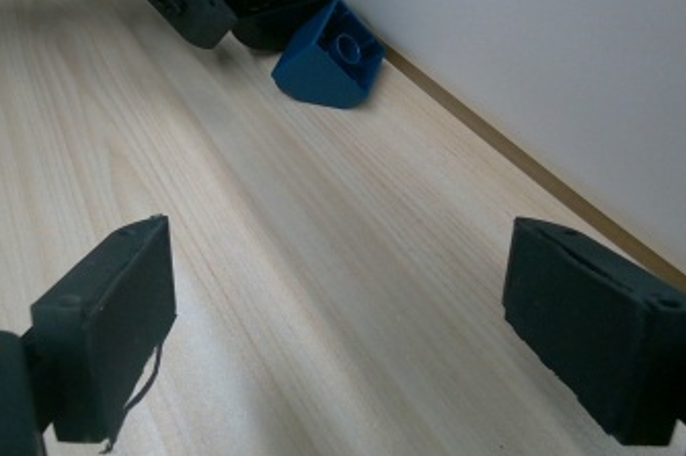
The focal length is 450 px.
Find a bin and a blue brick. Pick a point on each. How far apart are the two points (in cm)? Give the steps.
Bin: pixel (586, 99), depth ≈ 12.5 cm
Blue brick: pixel (327, 62), depth ≈ 17.3 cm
Offset across the image ≈ 7.4 cm
Depth offset = 17.3 - 12.5 = 4.8 cm
Distance = sqrt(offset across the image^2 + depth offset^2) = sqrt(7.4^2 + 4.8^2) = 8.8 cm
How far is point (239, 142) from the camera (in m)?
0.187
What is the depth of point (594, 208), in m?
0.148
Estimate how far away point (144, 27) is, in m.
0.243
